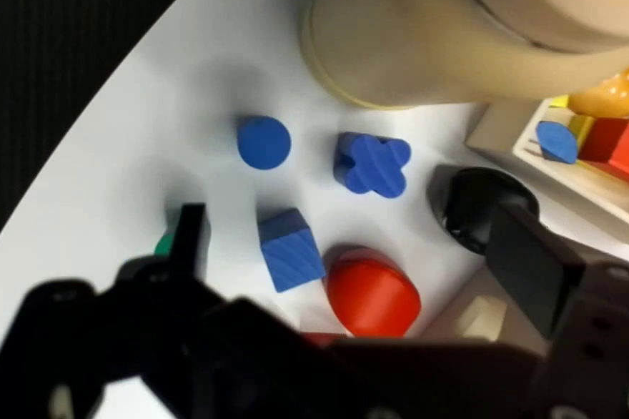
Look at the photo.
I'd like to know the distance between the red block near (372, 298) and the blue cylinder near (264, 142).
114 mm
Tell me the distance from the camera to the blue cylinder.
282 mm
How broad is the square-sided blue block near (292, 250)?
29 mm
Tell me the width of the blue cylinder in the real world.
29 mm
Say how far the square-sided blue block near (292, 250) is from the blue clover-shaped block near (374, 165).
70 mm
